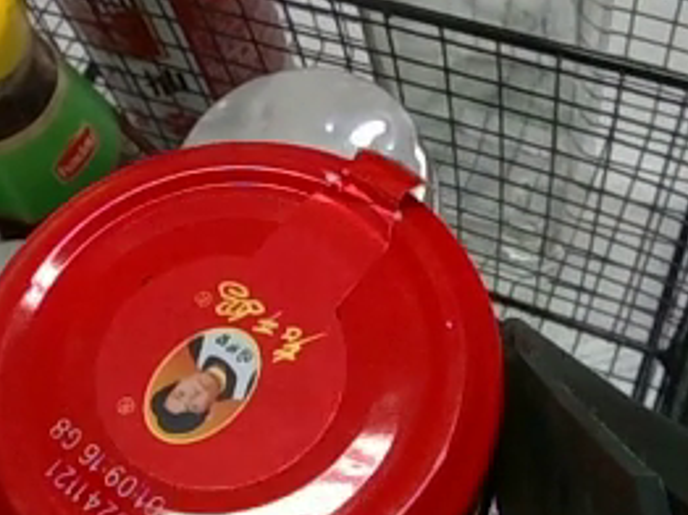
For this image, determine the depth of the spot at pixel [108, 290]. Round it. Spell it out.
five inches
Guess how far the spot at pixel [400, 290] is from the lens. Round it. Spell it out.
five inches
Is the spot at pixel [676, 32] further away from the camera than the spot at pixel [340, 164]? (Y/N)
Y
the depth at the spot at pixel [416, 264]? Round it. Spell it out.
five inches
The spot at pixel [424, 316] — depth? Round it. Spell it out.
five inches
distance camera the spot at pixel [114, 208]
Round it. Spell it out.
five inches
